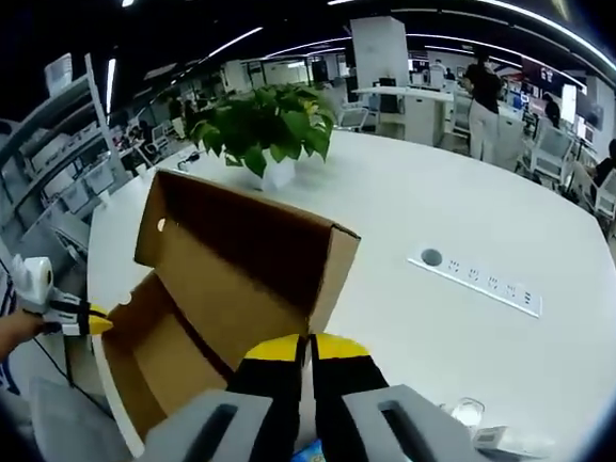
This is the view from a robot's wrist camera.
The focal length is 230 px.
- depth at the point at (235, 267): 8 in
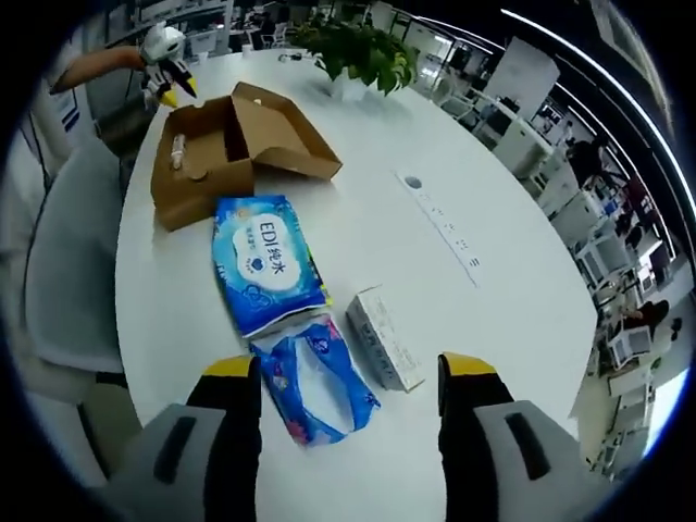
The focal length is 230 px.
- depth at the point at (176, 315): 9 in
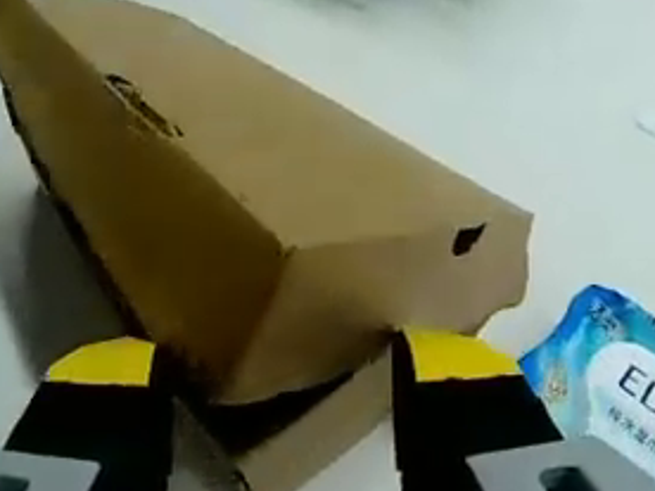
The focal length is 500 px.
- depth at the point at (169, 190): 4 in
